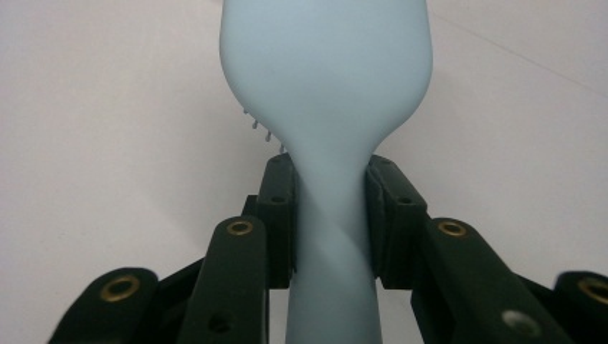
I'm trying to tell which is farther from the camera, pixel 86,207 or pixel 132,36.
pixel 132,36
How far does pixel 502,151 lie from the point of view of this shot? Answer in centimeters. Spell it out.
nineteen centimetres
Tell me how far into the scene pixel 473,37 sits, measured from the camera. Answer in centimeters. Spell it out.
twenty-three centimetres
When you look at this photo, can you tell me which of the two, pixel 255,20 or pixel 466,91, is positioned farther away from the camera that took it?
pixel 466,91
